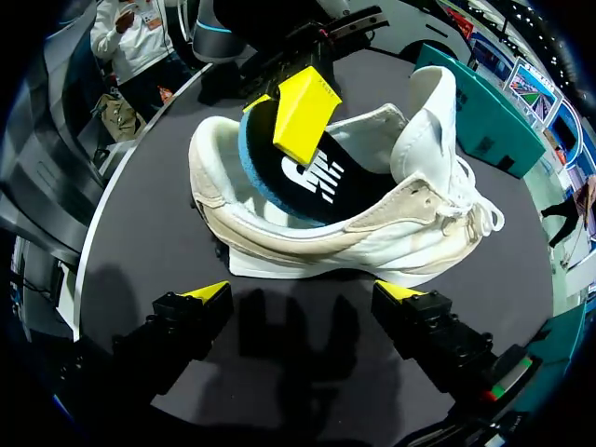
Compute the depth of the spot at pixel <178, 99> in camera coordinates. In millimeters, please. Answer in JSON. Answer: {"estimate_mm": 324}
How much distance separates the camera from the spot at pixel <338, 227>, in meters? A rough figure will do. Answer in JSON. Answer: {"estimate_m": 0.09}
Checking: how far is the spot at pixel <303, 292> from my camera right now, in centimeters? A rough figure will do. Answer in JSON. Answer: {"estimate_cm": 16}
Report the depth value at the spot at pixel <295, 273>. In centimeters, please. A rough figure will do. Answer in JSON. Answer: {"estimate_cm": 15}
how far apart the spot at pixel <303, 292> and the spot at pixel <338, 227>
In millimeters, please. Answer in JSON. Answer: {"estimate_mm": 95}
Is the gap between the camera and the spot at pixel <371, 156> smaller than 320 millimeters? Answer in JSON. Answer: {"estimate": true}
